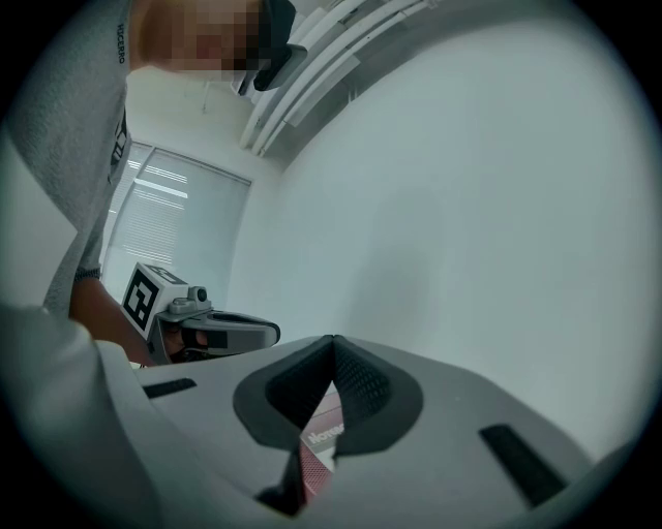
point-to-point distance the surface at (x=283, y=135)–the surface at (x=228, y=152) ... 72.8 cm
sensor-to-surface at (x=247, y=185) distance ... 132.6 cm
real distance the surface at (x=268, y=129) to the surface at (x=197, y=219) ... 99.6 cm
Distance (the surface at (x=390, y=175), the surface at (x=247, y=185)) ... 139.6 cm
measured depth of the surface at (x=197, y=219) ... 105.1 cm
